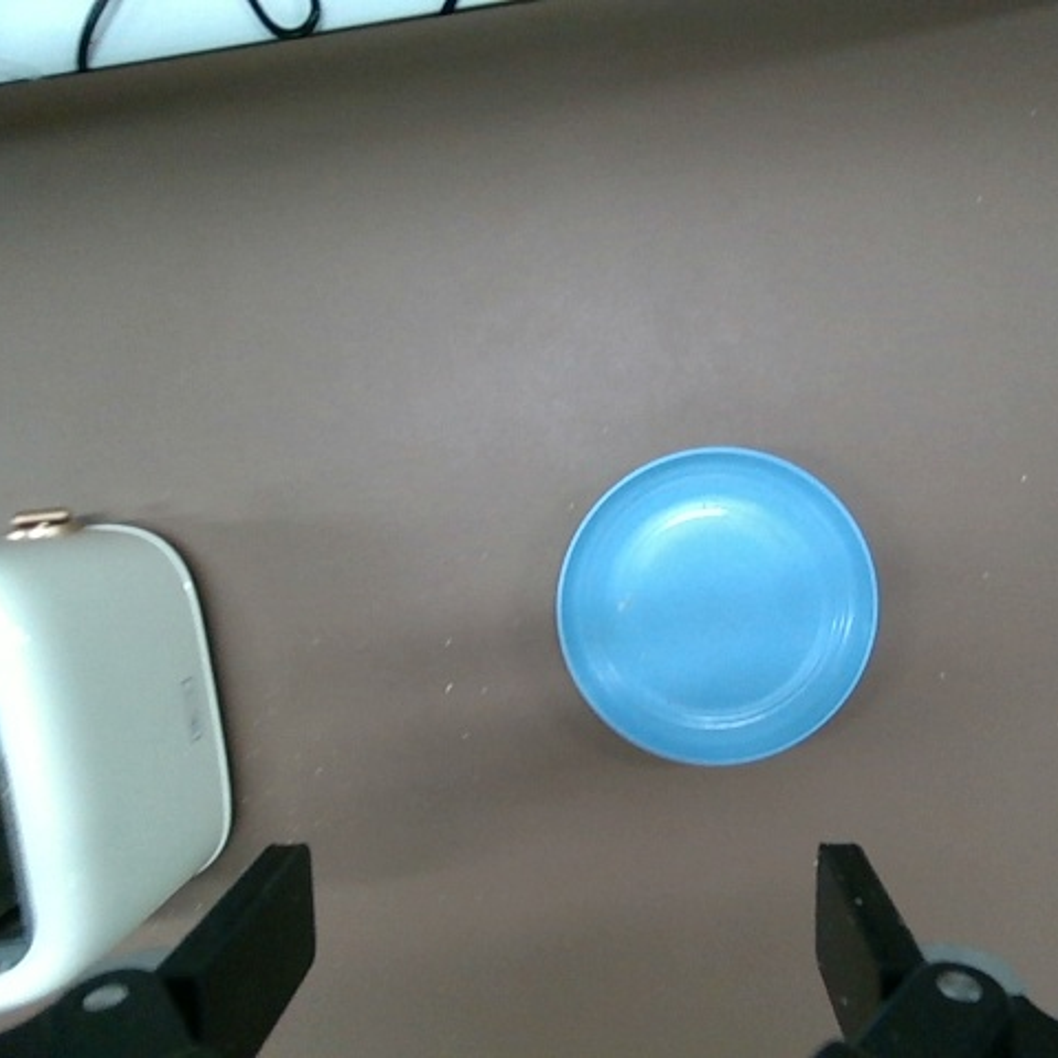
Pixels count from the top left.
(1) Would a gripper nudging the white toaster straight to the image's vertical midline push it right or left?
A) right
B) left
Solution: A)
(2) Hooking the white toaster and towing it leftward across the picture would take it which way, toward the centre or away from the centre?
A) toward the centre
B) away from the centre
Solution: B)
